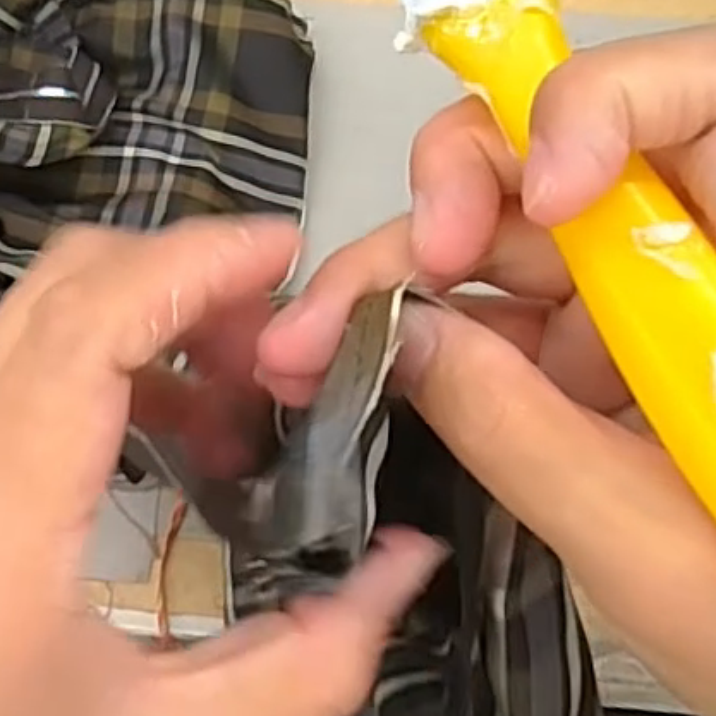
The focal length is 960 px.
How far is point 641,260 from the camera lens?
0.146 metres

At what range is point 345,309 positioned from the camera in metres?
0.165

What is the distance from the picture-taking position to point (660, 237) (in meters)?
0.145

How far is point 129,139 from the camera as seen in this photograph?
570mm

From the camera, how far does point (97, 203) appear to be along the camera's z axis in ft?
1.813

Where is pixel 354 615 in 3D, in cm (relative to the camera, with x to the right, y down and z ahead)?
(-0.2, 4.1, 17.1)

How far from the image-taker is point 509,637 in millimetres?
215

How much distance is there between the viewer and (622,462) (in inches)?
6.02

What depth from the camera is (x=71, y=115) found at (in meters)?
0.524

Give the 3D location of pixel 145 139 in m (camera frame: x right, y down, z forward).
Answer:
(-0.132, -0.136, 0.569)

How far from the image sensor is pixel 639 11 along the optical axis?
667mm
